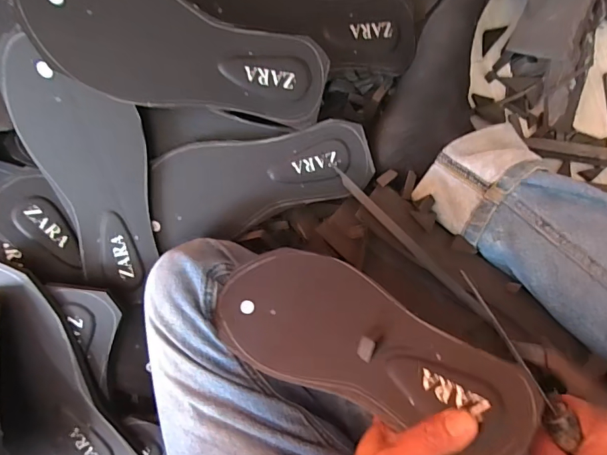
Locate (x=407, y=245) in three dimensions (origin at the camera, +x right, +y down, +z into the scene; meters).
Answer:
(0.101, 0.019, 0.413)

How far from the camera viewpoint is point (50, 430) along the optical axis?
0.437m

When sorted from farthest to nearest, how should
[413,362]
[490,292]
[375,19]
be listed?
[375,19] → [490,292] → [413,362]

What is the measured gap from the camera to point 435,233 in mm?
427

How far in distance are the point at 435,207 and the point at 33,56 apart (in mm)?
374

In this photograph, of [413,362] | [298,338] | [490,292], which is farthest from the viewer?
[490,292]

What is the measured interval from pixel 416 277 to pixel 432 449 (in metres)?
0.200

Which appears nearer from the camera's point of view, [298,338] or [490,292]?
[298,338]

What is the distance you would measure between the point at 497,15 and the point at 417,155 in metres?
0.208

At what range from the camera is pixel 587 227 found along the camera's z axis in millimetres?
360

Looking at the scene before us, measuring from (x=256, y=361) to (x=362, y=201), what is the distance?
18.6cm

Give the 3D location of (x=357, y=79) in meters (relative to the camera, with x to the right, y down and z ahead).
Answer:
(0.060, -0.158, 0.485)

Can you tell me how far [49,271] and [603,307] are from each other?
0.510 m

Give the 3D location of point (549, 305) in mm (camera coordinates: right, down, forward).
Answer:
(224, 71, 376)

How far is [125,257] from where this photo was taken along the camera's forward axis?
0.442 m

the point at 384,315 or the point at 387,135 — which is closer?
the point at 384,315

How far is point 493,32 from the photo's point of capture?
0.503 meters

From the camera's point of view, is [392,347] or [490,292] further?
[490,292]

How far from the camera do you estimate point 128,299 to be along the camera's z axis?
0.457 m

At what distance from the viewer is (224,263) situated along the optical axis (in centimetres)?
38.5

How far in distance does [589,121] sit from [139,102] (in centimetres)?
46.2

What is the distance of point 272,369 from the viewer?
0.333 metres

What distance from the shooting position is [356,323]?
1.052 feet
